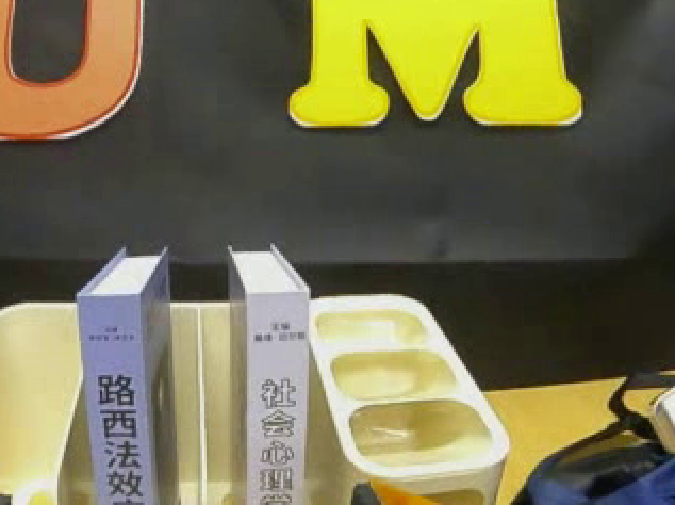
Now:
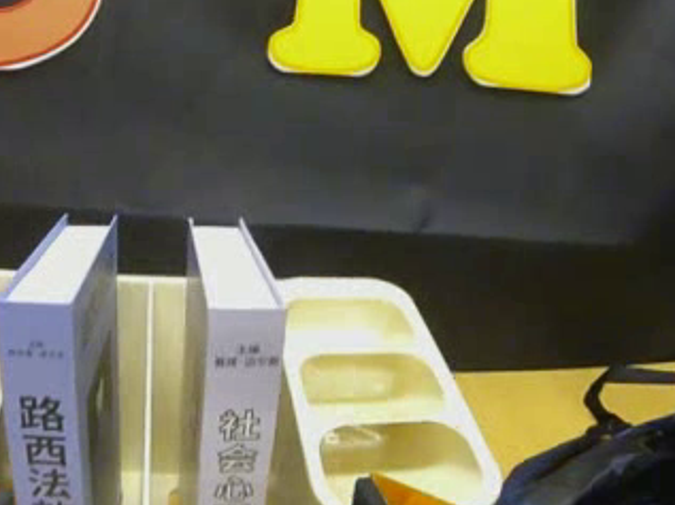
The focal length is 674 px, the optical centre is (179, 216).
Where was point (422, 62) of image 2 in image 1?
[427, 108]
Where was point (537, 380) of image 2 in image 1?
[561, 391]
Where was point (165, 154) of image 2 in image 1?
[203, 207]
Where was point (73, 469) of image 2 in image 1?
[142, 442]
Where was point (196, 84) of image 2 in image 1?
[228, 143]
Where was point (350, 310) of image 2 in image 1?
[374, 321]
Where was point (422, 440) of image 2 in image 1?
[444, 421]
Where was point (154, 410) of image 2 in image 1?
[206, 415]
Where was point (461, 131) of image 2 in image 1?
[468, 167]
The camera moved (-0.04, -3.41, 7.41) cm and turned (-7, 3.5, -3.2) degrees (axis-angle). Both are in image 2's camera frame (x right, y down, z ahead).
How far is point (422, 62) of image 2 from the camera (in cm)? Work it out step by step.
In image 1: (427, 108)
Lens distortion: too large to triangulate
Estimated depth ~ 62.5 cm
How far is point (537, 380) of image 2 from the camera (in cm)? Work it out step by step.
In image 1: (561, 391)
Lens distortion: too large to triangulate
Estimated depth ~ 66.7 cm
